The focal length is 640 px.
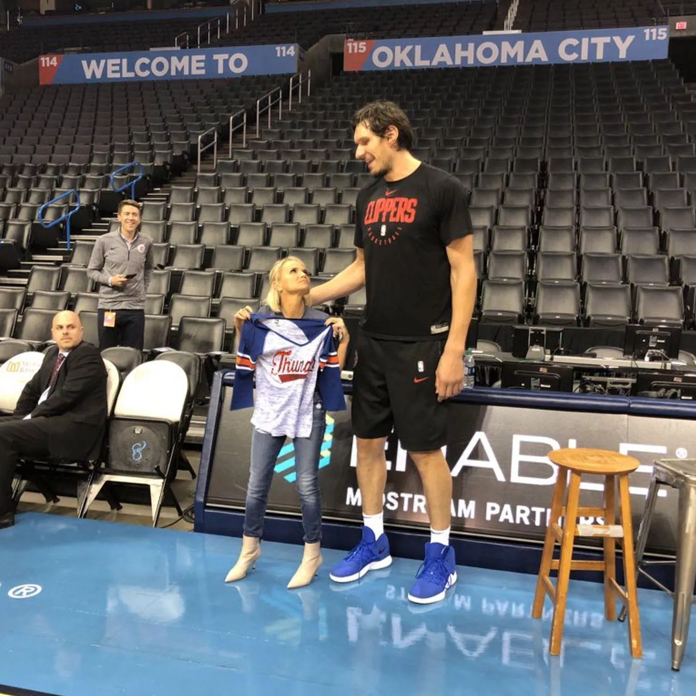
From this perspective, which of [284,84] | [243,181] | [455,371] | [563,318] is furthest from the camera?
[284,84]

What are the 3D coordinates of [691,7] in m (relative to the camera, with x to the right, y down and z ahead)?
(7.14, -7.08, 13.26)

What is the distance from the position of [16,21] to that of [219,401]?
72.3 feet

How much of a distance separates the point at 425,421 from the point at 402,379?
6.8 inches

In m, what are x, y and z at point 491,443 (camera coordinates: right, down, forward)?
(0.60, 0.40, 2.66)

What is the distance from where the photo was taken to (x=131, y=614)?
222 cm

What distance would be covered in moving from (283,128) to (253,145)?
1038 mm

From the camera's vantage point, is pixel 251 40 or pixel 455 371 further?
pixel 251 40

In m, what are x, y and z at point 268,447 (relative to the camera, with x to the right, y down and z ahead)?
(-0.31, 0.38, 2.45)

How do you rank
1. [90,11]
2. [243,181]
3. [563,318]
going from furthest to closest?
[90,11]
[243,181]
[563,318]

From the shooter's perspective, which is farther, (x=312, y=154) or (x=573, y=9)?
(x=573, y=9)

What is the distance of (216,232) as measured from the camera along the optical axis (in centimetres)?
732

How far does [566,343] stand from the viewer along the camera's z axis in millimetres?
5520

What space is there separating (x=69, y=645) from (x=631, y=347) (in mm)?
3855

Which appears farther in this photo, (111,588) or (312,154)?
(312,154)

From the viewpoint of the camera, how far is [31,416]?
323 centimetres

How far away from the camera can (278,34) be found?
15.4 meters

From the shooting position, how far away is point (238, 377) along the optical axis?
8.25 feet

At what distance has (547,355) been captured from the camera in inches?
168

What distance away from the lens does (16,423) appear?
10.2ft

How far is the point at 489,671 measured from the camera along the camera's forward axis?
1.92 m

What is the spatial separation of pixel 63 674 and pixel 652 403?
7.45 feet

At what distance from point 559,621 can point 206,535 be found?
1.59 metres
